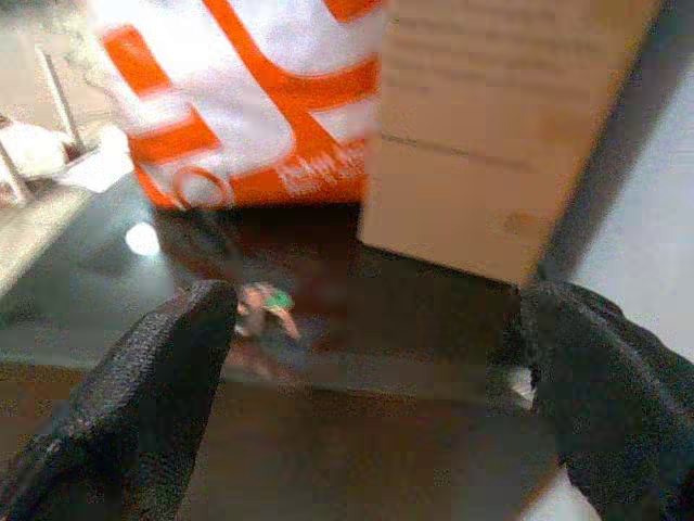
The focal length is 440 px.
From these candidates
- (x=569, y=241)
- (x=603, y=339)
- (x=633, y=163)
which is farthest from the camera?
(x=569, y=241)

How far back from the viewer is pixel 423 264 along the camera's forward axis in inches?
17.91

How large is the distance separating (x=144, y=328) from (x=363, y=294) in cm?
35.3

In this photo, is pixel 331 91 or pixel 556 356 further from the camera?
pixel 331 91

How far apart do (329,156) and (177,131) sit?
0.15 metres

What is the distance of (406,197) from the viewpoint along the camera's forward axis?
418 mm

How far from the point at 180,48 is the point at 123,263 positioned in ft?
0.70

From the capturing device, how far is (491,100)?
340 mm

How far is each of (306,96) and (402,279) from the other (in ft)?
0.65

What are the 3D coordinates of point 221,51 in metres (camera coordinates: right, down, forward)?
(-0.108, -0.178, 0.384)

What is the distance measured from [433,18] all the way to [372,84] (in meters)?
0.10

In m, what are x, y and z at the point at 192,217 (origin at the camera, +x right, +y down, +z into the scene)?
(-0.173, -0.042, 0.499)

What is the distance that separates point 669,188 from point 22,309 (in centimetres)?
54.5

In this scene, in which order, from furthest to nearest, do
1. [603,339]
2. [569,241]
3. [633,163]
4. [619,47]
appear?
[569,241] → [633,163] → [619,47] → [603,339]

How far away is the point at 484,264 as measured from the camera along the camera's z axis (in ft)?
1.42

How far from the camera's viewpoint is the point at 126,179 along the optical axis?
1.804 feet

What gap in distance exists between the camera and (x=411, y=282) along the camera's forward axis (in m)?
0.43

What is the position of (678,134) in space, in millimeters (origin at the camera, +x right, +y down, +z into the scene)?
(239, -87, 314)

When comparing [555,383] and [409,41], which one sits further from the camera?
[409,41]

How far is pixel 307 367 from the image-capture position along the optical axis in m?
0.36

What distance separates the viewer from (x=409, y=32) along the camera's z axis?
13.04 inches

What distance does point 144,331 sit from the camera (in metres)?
0.07
